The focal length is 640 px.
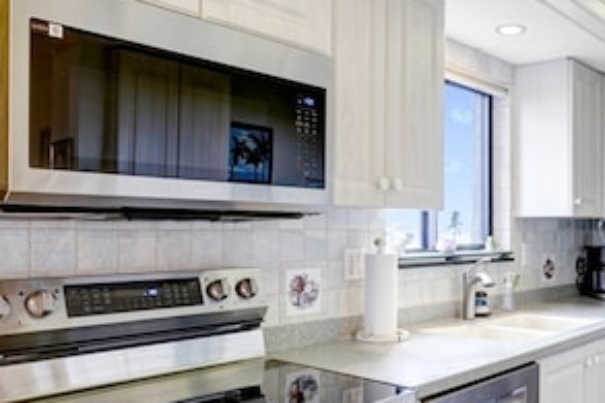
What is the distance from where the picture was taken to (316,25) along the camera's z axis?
1.78 meters

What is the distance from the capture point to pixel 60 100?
1.34 meters

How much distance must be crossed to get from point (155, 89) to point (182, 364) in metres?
0.72

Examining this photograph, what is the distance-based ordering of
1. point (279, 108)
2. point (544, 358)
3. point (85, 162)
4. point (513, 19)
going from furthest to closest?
point (513, 19)
point (544, 358)
point (279, 108)
point (85, 162)

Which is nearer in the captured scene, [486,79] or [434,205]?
[434,205]

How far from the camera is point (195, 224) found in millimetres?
1899

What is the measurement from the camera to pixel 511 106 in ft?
10.6

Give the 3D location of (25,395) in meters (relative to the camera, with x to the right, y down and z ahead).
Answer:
(-0.57, 0.42, 1.52)

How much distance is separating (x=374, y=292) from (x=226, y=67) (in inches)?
37.7

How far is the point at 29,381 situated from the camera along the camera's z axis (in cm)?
153

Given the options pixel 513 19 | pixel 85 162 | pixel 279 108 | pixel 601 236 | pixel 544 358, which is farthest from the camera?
pixel 601 236

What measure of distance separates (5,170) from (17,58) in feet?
0.66

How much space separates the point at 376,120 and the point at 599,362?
136 centimetres

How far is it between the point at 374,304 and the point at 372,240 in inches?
12.0

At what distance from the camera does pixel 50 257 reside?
65.2 inches

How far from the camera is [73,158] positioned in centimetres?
135

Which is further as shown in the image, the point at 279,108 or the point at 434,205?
the point at 434,205

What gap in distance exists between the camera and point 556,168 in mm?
3042

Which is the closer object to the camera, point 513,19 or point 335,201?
point 335,201

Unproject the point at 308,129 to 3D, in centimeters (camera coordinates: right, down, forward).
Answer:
(3, -19, 173)

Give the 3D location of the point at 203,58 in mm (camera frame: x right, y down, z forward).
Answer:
(-205, -316, 1537)

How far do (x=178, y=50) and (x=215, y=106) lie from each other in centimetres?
15

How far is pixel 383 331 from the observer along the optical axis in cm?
217
